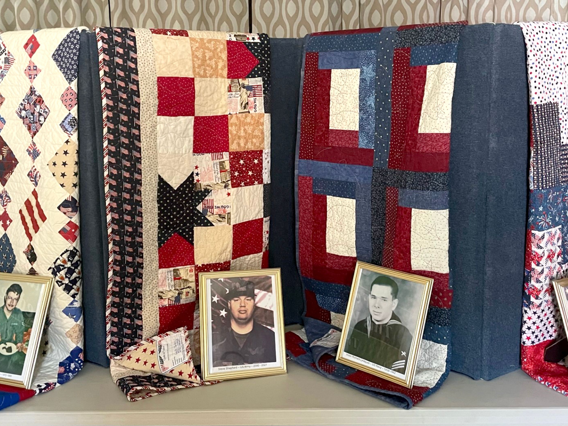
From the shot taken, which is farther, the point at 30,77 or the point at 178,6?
the point at 178,6

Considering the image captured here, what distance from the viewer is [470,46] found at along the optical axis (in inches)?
52.1

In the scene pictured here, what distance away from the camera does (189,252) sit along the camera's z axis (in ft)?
5.04

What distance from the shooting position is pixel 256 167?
5.24 ft

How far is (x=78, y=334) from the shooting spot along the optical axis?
1.49 m

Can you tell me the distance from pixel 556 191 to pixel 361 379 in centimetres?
63

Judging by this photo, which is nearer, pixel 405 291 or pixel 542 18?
pixel 405 291

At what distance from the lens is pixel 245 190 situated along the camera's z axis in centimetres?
159

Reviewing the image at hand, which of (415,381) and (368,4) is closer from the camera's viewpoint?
(415,381)

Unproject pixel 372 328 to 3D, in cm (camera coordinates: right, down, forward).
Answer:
(21, 28, 146)

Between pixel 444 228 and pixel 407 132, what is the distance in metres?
0.24

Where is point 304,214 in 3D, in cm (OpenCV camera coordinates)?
(5, 1, 163)

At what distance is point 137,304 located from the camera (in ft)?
4.89

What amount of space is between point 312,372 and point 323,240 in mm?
336

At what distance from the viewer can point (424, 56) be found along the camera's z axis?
4.49 ft

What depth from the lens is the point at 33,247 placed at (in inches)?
58.0

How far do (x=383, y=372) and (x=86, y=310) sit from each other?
2.42 feet

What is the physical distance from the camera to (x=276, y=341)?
151cm

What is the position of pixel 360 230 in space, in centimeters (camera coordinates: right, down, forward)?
(19, 4, 152)

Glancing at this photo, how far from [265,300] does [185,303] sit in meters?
0.20

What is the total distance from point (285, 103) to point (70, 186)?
594mm
